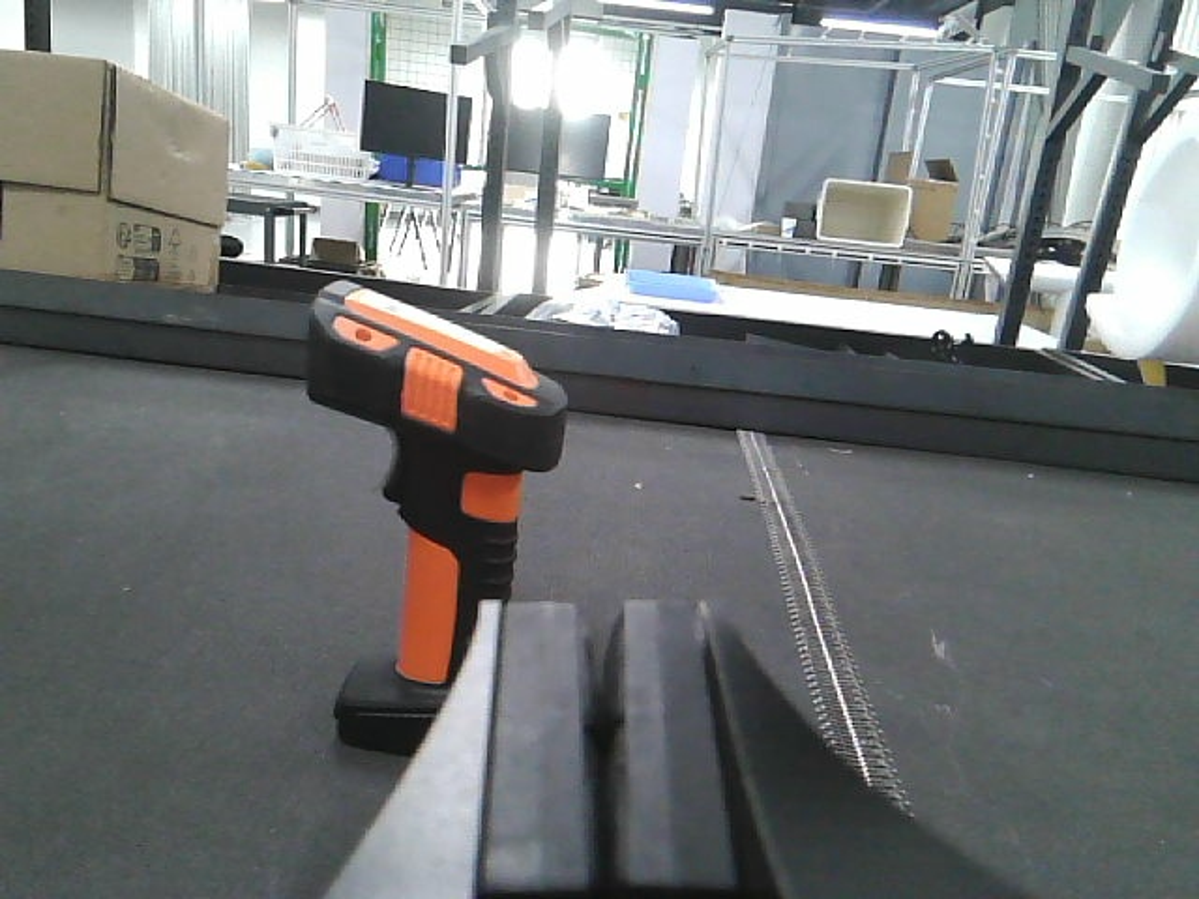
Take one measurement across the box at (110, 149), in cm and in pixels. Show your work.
Real size ~ 21.1 cm
Edge pixels: (98, 278), (119, 67)
Apparent size = sqrt((119 - 98)**2 + (278 - 67)**2) = 212 px
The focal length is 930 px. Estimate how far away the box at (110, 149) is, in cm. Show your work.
Depth = focal length * real size / apparent size = 930 * 21.1 / 212 = 92.6 cm
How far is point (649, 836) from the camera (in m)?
0.080
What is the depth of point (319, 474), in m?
0.680
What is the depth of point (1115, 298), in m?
1.477
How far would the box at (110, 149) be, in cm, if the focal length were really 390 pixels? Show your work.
Depth = focal length * real size / apparent size = 390 * 21.1 / 212 = 38.8 cm
